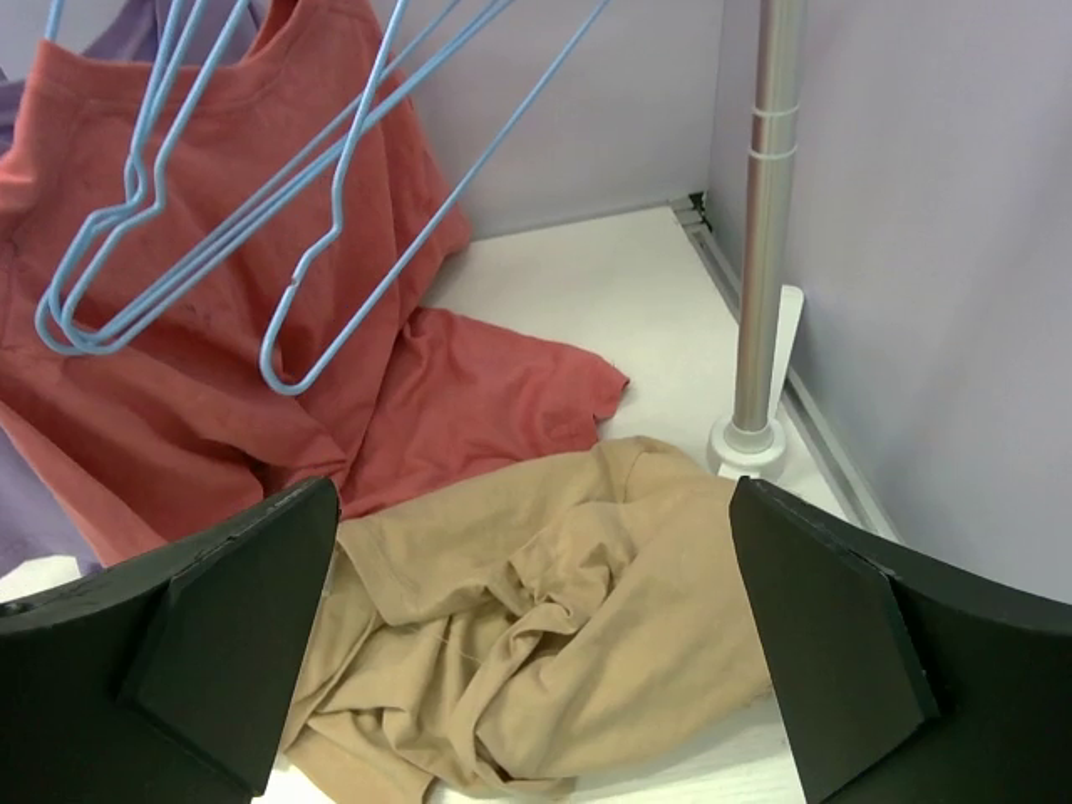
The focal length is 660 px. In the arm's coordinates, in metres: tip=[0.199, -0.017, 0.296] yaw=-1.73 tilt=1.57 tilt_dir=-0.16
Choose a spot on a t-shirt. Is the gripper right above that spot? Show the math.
T-shirt: pixel (154, 439)
Spot straight below the gripper: (589, 771)
Error right in the picture ≈ -0.249 m
Error up in the picture ≈ 0.157 m
Picture right, in the arm's axes = (cos(yaw), sin(yaw)) = (cos(-1.73), sin(-1.73)) = (-0.159, -0.987)
Picture up, in the arm's axes = (-sin(yaw), cos(yaw)) = (0.987, -0.159)
Move = error right × picture right + error up × picture up = -0.249 × (-0.159, -0.987) + 0.157 × (0.987, -0.159) = (0.195, 0.221) m
Goal = tip + move = (0.199, -0.017) + (0.195, 0.221) = (0.394, 0.204) m
Length of the move = √(0.195² + 0.221²) = 0.295 m
Lined up (within 0.02 m)? 0.295 ≥ 0.02, so no
